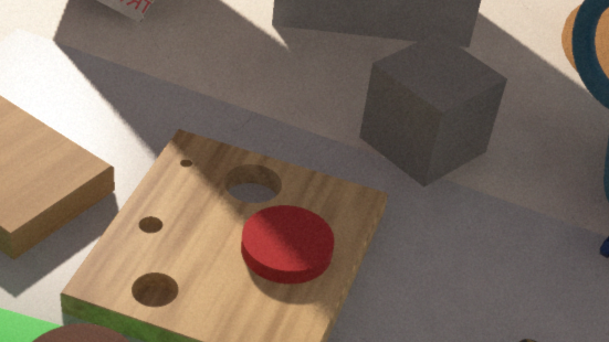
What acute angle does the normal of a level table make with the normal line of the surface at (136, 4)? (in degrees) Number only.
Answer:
90
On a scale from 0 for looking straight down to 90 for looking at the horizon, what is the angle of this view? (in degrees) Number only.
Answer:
49
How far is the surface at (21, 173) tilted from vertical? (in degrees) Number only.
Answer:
90
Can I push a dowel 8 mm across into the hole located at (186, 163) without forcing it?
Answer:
No.
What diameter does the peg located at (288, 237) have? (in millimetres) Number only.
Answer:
34
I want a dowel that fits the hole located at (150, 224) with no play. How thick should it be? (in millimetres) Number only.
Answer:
9
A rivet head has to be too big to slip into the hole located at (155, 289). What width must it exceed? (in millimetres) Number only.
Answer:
17
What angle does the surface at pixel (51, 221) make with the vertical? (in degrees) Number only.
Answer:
0
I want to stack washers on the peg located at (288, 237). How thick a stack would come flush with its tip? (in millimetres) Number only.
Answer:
7
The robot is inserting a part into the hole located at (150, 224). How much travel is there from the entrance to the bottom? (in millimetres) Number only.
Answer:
4
